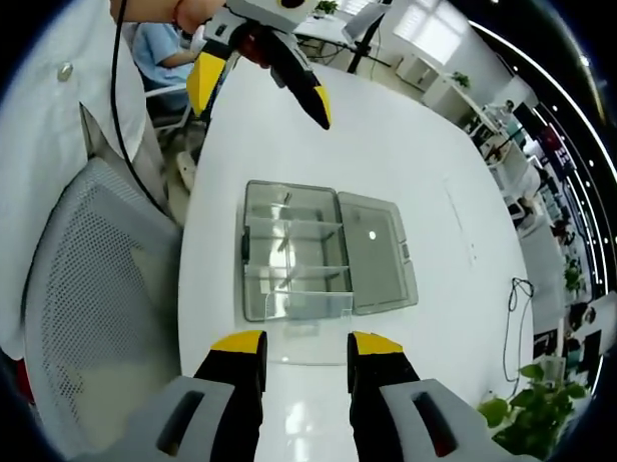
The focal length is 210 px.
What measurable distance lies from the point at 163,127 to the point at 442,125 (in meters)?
1.281

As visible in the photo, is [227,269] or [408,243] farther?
[408,243]

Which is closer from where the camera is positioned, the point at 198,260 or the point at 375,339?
the point at 375,339

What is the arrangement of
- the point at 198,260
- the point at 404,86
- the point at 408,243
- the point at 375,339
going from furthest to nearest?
the point at 404,86 → the point at 408,243 → the point at 198,260 → the point at 375,339

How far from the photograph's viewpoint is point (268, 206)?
11.42 inches

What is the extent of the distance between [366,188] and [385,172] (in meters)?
0.081

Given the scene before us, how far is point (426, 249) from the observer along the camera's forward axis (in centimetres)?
35.5

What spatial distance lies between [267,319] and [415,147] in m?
0.564

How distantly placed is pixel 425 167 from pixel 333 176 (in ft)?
0.991

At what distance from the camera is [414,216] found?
1.246ft

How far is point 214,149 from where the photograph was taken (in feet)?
1.005

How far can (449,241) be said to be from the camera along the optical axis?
0.390m

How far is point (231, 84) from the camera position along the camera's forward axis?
0.402 metres

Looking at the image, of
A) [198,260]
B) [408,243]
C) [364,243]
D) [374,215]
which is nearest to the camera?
[198,260]

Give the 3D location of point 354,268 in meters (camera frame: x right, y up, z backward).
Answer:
(0.058, -0.047, -0.262)

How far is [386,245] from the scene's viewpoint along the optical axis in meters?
0.298

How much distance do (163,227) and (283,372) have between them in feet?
0.734

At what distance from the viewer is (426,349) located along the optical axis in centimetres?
27.0

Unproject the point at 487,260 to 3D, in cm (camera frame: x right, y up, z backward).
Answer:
(49.4, -7.6, -42.7)

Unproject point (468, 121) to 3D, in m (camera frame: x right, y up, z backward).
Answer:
(3.049, 2.136, -2.786)

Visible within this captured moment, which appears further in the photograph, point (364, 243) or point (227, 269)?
point (364, 243)

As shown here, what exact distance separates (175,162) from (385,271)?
1232 mm

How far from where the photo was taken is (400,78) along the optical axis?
3300mm
